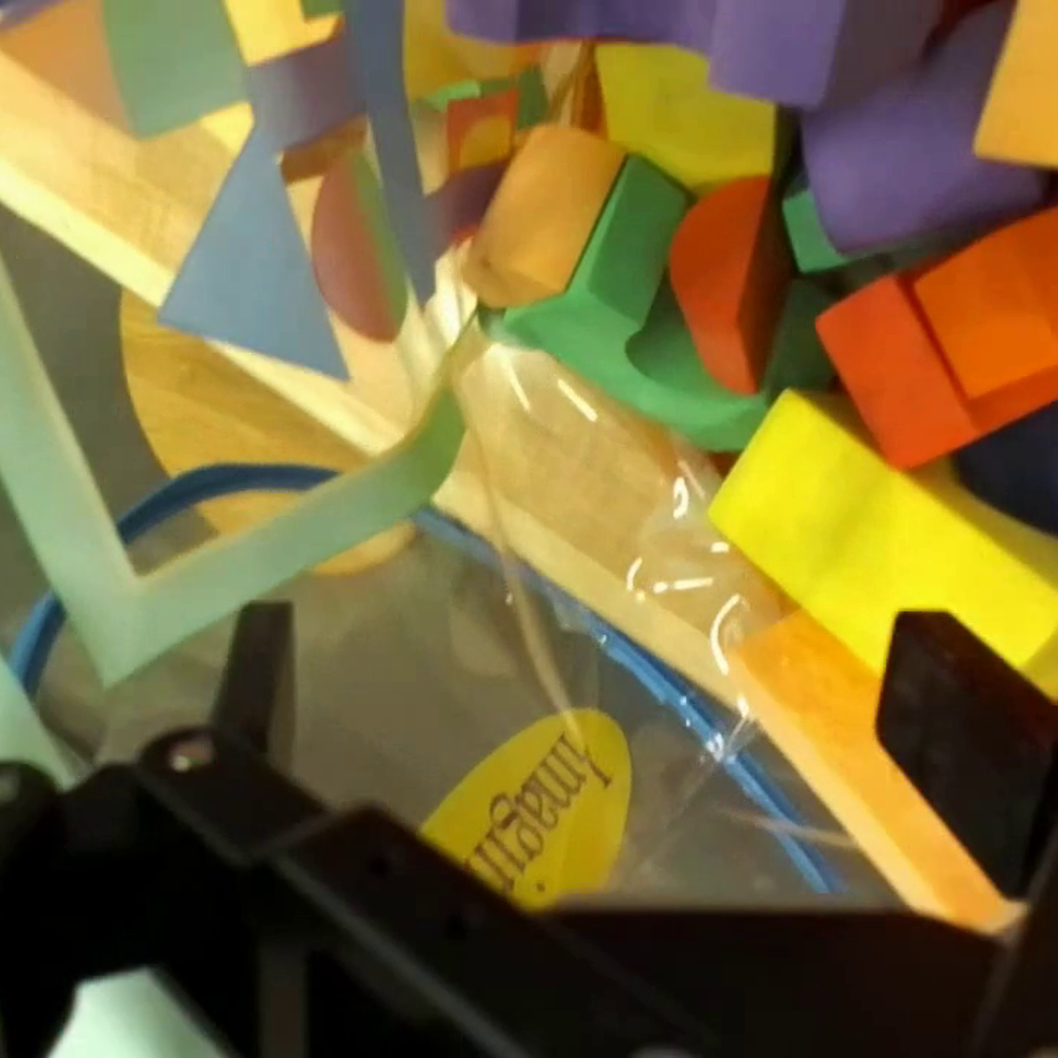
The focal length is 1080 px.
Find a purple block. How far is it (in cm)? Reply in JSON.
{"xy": [807, 53], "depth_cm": 17.2}
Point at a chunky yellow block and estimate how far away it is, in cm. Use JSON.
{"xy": [872, 538], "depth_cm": 23.0}
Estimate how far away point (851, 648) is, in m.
0.234
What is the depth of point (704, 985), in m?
0.085
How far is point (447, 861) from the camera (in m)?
0.090
